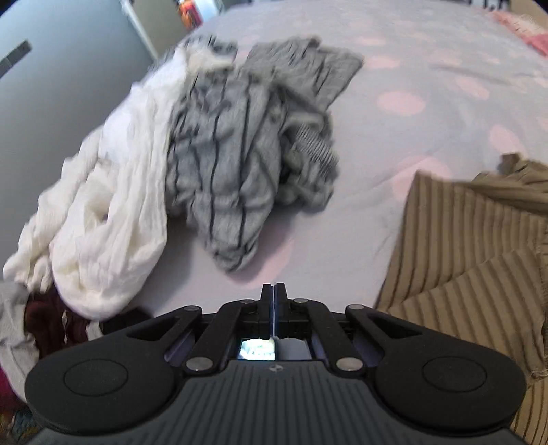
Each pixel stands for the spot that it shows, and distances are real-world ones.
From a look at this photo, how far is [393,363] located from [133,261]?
8.47 inches

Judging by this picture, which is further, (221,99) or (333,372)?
(221,99)

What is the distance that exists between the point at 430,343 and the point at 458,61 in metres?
0.610

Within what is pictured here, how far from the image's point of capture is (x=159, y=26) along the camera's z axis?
141.0 centimetres

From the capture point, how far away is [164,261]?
276mm

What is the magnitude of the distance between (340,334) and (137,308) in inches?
10.24

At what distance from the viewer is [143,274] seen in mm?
213

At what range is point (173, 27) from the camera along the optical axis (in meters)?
1.596

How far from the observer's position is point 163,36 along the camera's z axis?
1.492 meters

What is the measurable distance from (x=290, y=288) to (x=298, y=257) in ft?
0.101

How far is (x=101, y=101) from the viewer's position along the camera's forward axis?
3.890ft

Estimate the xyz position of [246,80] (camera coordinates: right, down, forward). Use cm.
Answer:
(-2.6, -13.0, 19.6)

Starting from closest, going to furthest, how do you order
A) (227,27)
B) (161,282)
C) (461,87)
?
1. (161,282)
2. (461,87)
3. (227,27)

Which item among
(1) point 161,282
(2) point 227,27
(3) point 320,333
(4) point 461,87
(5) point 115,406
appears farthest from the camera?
(2) point 227,27

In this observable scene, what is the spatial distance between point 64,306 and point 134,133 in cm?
23.8

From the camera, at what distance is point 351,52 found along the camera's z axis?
0.384m

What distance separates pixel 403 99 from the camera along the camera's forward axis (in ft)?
1.024

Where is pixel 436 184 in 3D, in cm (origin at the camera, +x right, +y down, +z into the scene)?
(16.5, -4.7, 22.5)

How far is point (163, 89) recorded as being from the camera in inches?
11.52

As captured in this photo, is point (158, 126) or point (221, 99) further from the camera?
point (158, 126)

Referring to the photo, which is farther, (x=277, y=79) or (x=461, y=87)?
(x=461, y=87)

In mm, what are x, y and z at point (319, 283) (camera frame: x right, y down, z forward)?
(38, 47, 224)

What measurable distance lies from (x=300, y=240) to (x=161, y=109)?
0.215 metres
